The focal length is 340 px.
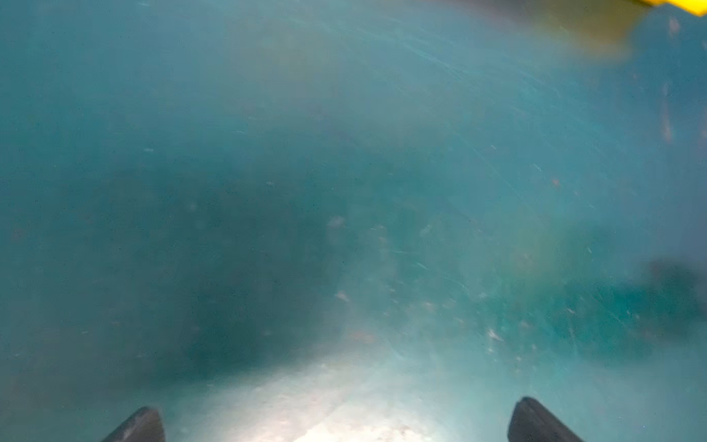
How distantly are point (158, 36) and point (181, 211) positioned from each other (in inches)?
3.53

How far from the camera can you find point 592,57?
286 mm

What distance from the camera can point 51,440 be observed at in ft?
0.448

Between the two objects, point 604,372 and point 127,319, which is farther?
point 604,372

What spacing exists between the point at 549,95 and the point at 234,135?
0.229 meters

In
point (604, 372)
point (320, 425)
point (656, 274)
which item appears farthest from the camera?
point (656, 274)

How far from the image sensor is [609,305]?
0.251 metres

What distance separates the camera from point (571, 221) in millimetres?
251

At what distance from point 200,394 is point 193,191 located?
3.57 inches

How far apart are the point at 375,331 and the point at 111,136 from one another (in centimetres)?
16.5

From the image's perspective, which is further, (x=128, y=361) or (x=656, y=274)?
(x=656, y=274)

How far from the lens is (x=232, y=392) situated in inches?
6.40

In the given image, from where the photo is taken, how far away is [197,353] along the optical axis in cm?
16.0

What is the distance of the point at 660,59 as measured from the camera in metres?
0.315

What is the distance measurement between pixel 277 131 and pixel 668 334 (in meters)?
0.308

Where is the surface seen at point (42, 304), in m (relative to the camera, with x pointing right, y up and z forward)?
(-0.137, -0.034, 0.142)

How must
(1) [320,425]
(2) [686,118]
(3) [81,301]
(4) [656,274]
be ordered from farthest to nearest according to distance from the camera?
(2) [686,118] > (4) [656,274] > (1) [320,425] > (3) [81,301]

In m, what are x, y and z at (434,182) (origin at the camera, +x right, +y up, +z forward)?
(0.050, 0.022, 0.218)

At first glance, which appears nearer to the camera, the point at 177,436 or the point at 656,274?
the point at 177,436

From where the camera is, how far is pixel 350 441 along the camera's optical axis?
0.178 m

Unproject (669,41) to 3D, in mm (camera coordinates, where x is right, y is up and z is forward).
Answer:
(281, 150, 323)

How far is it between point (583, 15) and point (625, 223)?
0.160 m

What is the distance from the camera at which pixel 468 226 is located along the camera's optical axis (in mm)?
222
